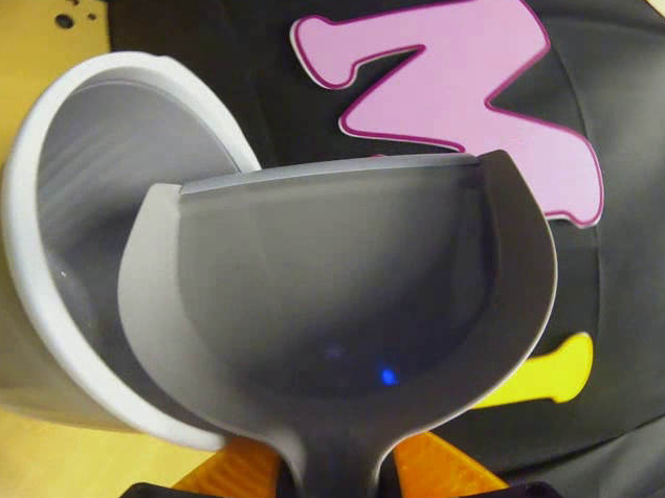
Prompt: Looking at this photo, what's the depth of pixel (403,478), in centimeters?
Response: 7.7 cm

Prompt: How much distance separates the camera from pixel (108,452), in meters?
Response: 0.212 m

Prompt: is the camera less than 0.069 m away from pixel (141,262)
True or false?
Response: False

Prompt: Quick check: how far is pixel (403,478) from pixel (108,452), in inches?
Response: 12.4 in

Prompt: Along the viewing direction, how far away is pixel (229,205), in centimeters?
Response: 17.0 cm

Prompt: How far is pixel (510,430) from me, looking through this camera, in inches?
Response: 18.7 in

